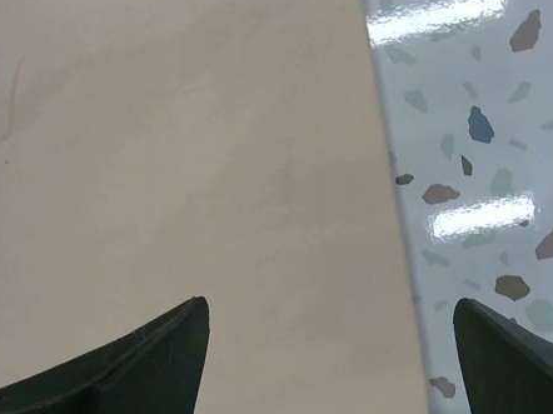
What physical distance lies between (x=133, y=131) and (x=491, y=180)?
0.701 feet

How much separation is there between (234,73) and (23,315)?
0.734 ft

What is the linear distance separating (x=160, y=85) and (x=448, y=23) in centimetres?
16.6

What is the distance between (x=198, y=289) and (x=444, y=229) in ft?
0.527

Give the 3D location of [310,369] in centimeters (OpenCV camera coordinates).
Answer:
(2.3, 10.8, 31.9)

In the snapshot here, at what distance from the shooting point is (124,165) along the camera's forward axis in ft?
1.040

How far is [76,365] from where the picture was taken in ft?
0.313

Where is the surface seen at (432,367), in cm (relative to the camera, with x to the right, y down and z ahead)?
(10.1, 10.4, 30.3)

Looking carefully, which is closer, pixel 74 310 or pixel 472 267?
pixel 472 267

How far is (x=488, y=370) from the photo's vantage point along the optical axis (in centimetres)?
10.8

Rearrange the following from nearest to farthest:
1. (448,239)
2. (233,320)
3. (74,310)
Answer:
(448,239)
(233,320)
(74,310)

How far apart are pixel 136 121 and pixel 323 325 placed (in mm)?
169

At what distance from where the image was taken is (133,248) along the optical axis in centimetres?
32.7

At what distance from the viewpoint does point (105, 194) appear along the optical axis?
32.4 centimetres

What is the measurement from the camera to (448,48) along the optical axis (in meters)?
0.266

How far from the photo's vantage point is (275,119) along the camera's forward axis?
292mm

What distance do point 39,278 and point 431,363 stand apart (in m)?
0.267

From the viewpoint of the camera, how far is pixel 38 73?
12.46 inches

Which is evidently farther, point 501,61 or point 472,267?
point 472,267

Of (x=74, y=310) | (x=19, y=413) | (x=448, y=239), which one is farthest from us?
(x=74, y=310)

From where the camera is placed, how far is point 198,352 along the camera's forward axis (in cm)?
13.8

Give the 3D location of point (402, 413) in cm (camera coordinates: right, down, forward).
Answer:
(8.3, 13.6, 30.8)

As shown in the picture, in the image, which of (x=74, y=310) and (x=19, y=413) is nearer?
(x=19, y=413)
